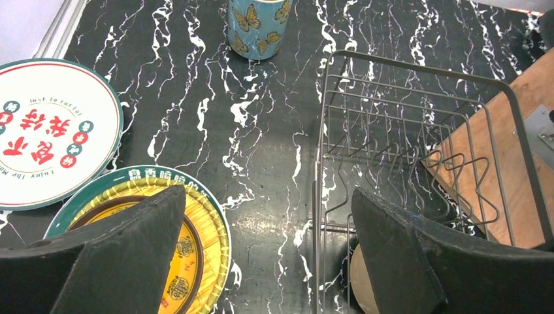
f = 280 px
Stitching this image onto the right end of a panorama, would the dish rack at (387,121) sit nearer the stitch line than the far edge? no
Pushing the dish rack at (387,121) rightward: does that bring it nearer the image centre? no
